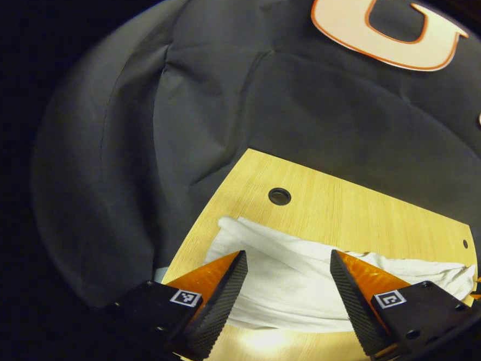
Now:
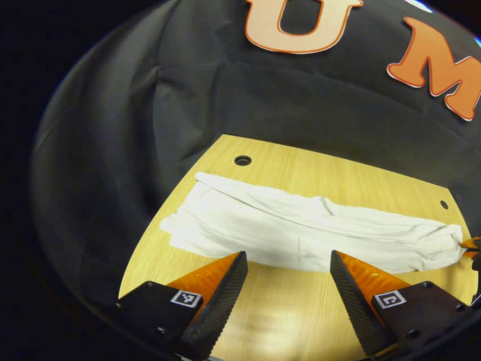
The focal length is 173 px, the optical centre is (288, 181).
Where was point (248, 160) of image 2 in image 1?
[287, 195]
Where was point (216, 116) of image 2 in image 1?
[244, 125]
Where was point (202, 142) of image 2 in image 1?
[222, 160]
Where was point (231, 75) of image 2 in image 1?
[277, 72]
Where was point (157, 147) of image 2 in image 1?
[158, 162]
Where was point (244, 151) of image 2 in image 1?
[279, 181]
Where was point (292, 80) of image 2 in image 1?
[370, 98]
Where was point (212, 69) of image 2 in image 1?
[249, 59]
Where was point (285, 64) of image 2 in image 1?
[369, 75]
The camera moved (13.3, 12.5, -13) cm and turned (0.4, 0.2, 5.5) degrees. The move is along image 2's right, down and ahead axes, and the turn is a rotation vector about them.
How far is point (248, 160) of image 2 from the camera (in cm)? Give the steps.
In image 1: (287, 195)
Lens distortion: small
With the camera's turn undone = (287, 195) rotated by (-0.4, -0.2, -5.5) degrees = (288, 196)
Shift in x = 288 - 248 = 40 px
Pixels from centre = 288 - 288 = 0 px
Depth = (focal length * move right - pixels from centre * move ahead) / shift = (173 * 13.3 - 0 * (-13)) / 40 = (2300.9 - 0) / 40 = 2300.9 / 40 = 57.5 cm
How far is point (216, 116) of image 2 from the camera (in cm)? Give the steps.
In image 1: (244, 125)
Lens distortion: too large to triangulate
Depth by eye: about 57.0 cm
